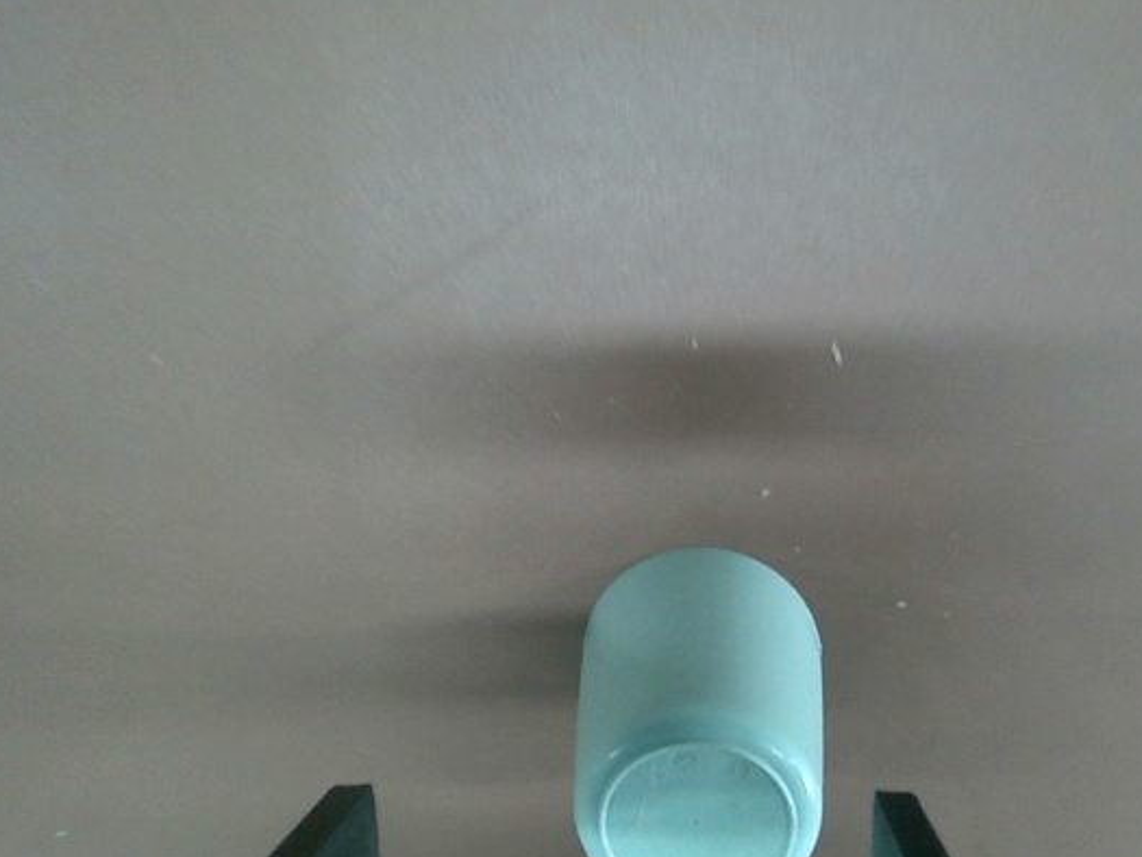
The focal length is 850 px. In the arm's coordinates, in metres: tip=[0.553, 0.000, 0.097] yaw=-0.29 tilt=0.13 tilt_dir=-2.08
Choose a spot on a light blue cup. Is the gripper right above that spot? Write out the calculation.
Light blue cup: at (699, 712)
Going straight down, the gripper lands at: (639, 764)
Gap right in the image ≈ 0.012 m
Gap up in the image ≈ 0.008 m
Image right, in the arm's axes = (cos(yaw), sin(yaw)) = (cos(-0.29), sin(-0.29)) = (0.958, -0.286)
Image up, in the arm's axes = (-sin(yaw), cos(yaw)) = (0.286, 0.958)
Move = gap right × image right + gap up × image up = 0.012 × (0.958, -0.286) + 0.008 × (0.286, 0.958) = (0.014, 0.004) m
Goal = tip + move = (0.553, 0.000) + (0.014, 0.004) = (0.567, 0.004) m
Length of the move = √(0.014² + 0.004²) = 0.015 m
Lined up (within 0.02 m)? 0.015 < 0.02, so yes
